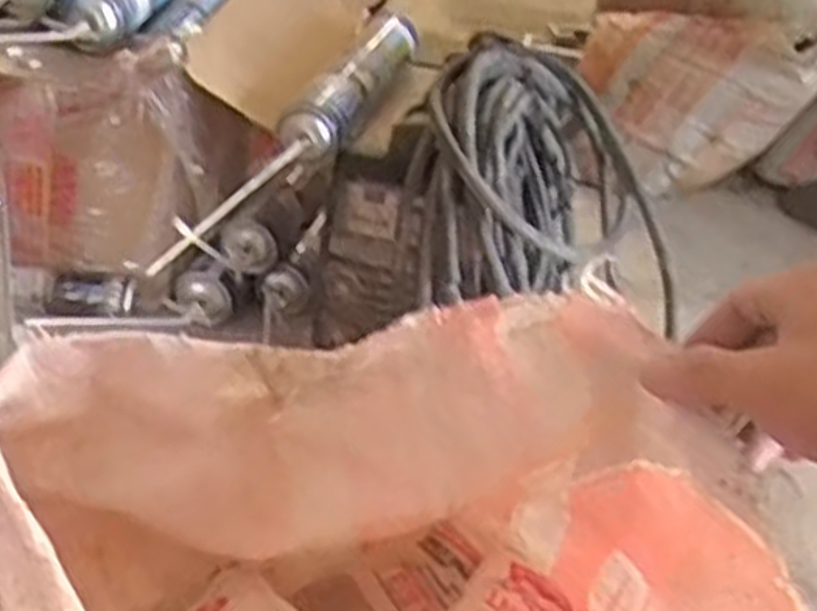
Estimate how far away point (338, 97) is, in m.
1.164
